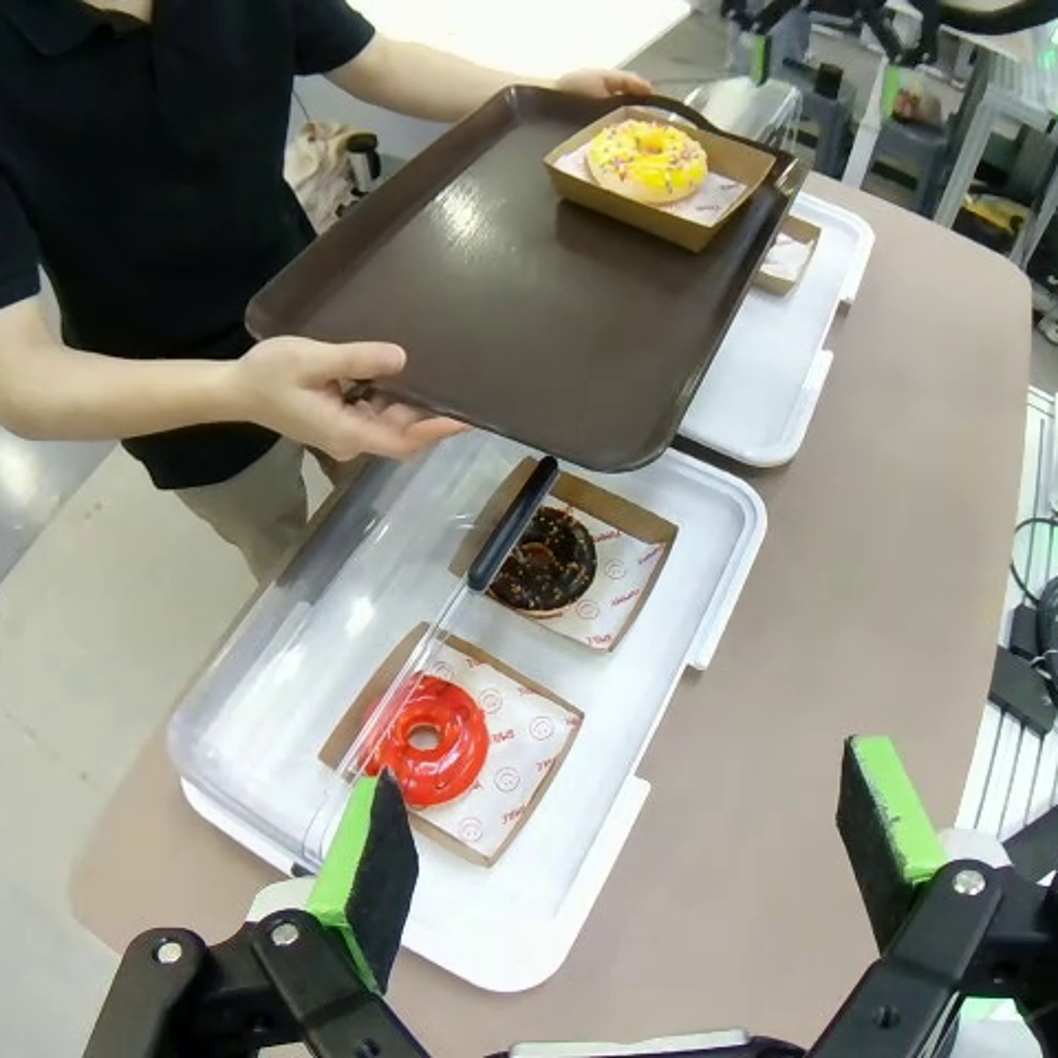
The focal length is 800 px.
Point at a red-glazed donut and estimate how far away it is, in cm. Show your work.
Location: (433, 776)
Endpoints: (393, 723), (479, 772)
Size in the image = √((479 - 393)² + (772 - 723)²) = 99 px
Physical size ≈ 7.2 cm
Distance = focal length · physical size / size in the image = 800 · 7.2 / 99 = 58.2 cm
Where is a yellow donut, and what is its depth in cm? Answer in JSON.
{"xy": [653, 175], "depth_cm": 60.1}
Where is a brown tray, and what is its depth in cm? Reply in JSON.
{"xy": [477, 298], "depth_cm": 59.1}
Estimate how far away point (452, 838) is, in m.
0.521
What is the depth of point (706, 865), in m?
0.552
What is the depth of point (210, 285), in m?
0.666
